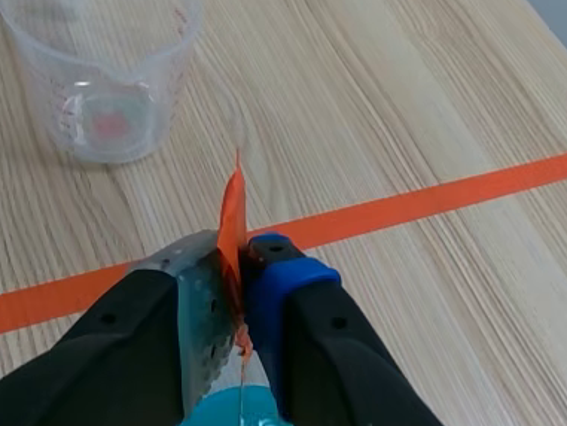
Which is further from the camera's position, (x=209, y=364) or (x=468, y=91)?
(x=468, y=91)

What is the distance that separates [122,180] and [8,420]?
0.912 feet

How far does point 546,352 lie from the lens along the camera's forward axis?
33.3 cm

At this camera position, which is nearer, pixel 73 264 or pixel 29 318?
pixel 29 318

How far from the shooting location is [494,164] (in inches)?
16.01

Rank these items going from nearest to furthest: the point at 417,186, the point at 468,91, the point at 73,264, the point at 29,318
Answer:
the point at 29,318, the point at 73,264, the point at 417,186, the point at 468,91

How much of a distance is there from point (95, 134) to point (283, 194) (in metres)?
0.112

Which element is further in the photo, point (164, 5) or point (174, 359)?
point (164, 5)

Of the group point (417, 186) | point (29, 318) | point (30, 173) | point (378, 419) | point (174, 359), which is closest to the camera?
point (378, 419)

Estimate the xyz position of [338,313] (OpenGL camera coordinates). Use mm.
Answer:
(9, -16, -93)

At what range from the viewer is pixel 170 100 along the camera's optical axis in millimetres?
305

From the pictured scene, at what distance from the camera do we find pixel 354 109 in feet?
1.328

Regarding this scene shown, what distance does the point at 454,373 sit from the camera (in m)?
0.313

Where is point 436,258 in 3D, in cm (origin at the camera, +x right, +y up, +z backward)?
(9.3, -2.8, -35.3)

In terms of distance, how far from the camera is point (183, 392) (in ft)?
0.354

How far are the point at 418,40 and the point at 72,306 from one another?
327mm

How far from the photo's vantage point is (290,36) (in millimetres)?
431

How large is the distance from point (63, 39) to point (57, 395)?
1.152ft

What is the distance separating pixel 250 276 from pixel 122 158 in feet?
0.759

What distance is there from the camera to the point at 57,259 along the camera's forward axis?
0.982ft

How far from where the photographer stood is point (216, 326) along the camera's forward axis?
0.122m

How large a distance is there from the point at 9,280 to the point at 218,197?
119mm

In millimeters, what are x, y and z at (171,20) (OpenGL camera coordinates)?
(-61, 105, -325)
